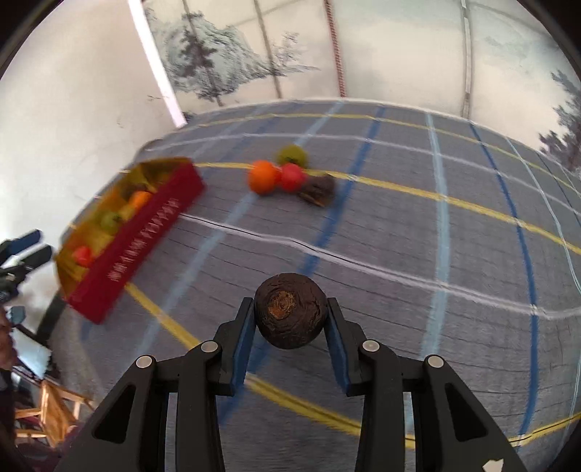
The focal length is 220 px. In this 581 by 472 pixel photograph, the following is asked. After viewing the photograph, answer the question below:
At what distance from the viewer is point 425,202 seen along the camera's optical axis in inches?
7.45

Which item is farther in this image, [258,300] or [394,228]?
[394,228]

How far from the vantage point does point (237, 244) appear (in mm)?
200

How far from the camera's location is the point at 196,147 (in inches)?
16.25

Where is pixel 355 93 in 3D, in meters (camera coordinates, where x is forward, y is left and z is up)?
(0.699, -0.262, 0.599)

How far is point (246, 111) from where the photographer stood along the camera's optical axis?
1.703ft

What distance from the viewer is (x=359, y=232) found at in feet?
0.596

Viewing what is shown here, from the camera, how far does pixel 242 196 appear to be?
24.9 cm

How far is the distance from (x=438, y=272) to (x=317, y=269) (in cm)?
9.5

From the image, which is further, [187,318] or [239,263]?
[239,263]

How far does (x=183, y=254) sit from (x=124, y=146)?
1.729 meters

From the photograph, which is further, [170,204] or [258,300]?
[170,204]

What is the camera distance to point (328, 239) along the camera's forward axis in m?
0.184

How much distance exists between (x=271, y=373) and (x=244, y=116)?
55.6 cm

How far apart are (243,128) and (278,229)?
0.332 m

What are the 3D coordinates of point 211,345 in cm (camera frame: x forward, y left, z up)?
(7.5, 2.9, -3.7)

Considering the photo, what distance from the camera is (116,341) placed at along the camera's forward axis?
6.01 inches
